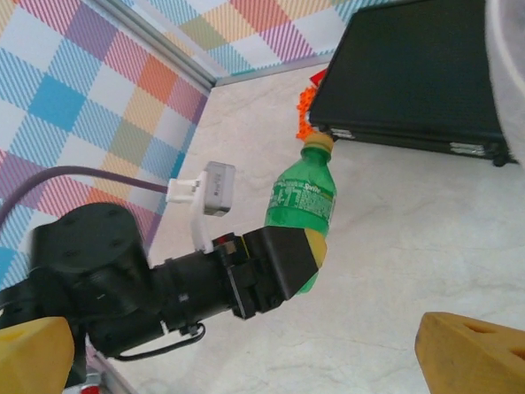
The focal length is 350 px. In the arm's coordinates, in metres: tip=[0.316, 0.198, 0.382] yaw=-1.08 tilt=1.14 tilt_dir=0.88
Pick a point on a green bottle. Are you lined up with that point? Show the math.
Green bottle: pixel (304, 202)
Going straight down, the gripper lands at: (481, 387)
Error right in the picture ≈ -0.062 m
Error up in the picture ≈ 0.142 m
Picture right, in the arm's axes = (cos(yaw), sin(yaw)) = (cos(-1.08), sin(-1.08)) = (0.471, -0.882)
Picture up, in the arm's axes = (-sin(yaw), cos(yaw)) = (0.882, 0.471)
Move = error right × picture right + error up × picture up = -0.062 × (0.471, -0.882) + 0.142 × (0.882, 0.471) = (0.096, 0.122) m
Goal = tip + move = (0.316, 0.198) + (0.096, 0.122) = (0.412, 0.320) m
Distance to move = √(0.096² + 0.122²) = 0.155 m
Lined up (within 0.02 m)? 0.155 ≥ 0.02, so no
